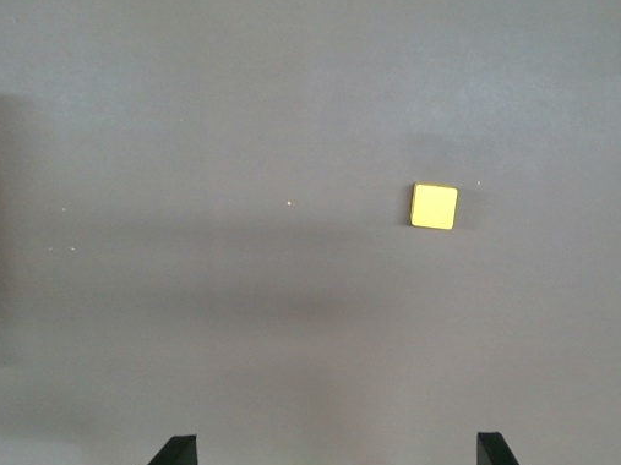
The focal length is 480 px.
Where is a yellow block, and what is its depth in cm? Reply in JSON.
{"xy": [432, 212], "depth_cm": 57.5}
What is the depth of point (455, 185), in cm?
61.2
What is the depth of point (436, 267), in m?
0.639
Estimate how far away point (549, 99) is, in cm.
57.9
